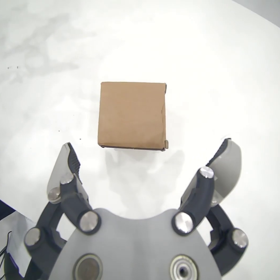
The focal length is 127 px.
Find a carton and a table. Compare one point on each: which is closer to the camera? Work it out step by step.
Carton: at (132, 115), depth ≈ 15.6 cm
Table: at (215, 79), depth ≈ 24.1 cm
Depths: 15.6 < 24.1
Closer: carton
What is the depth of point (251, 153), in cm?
23.0
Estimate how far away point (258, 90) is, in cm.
23.9
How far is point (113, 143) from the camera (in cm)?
15.2
